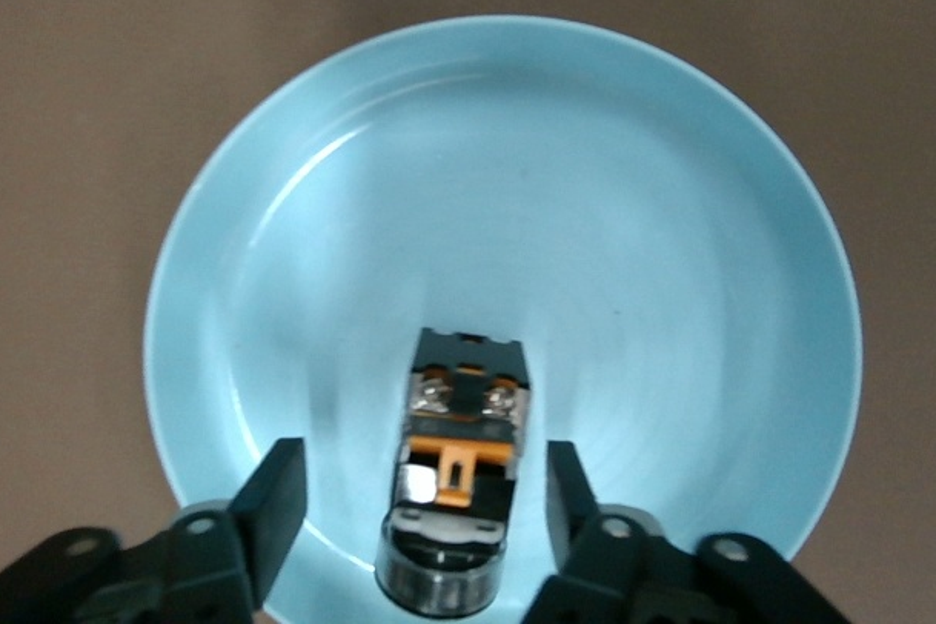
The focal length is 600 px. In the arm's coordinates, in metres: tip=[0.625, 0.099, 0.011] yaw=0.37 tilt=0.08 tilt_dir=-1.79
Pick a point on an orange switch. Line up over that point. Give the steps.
Orange switch: pixel (457, 446)
Spot straight below the gripper: (424, 486)
Offset right in the image ~ 0.011 m
Offset up in the image ~ 0.023 m
Image right, in the arm's axes = (cos(yaw), sin(yaw)) = (cos(0.37), sin(0.37)) = (0.932, 0.362)
Image up, in the arm's axes = (-sin(yaw), cos(yaw)) = (-0.362, 0.932)
Move = offset right * image right + offset up * image up = 0.011 * (0.932, 0.362) + 0.023 * (-0.362, 0.932) = (0.002, 0.025) m
New position = tip + move = (0.625, 0.099) + (0.002, 0.025) = (0.627, 0.124) m
Length of the move = sqrt(0.002**2 + 0.025**2) = 0.025 m
Lined up before the move (within 0.02 m)? 0.025 >= 0.02, so no
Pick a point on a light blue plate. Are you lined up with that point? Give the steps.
Light blue plate: pixel (580, 192)
Spot straight below the gripper: (424, 486)
Offset right in the image ~ 0.044 m
Offset up in the image ~ 0.080 m
Image right, in the arm's axes = (cos(yaw), sin(yaw)) = (cos(0.37), sin(0.37)) = (0.932, 0.362)
Image up, in the arm's axes = (-sin(yaw), cos(yaw)) = (-0.362, 0.932)
Move = offset right * image right + offset up * image up = 0.044 * (0.932, 0.362) + 0.080 * (-0.362, 0.932) = (0.012, 0.090) m
New position = tip + move = (0.625, 0.099) + (0.012, 0.090) = (0.637, 0.189) m
Length of the move = sqrt(0.012**2 + 0.090**2) = 0.091 m
Lined up (within 0.02 m)? 0.091 >= 0.02, so no
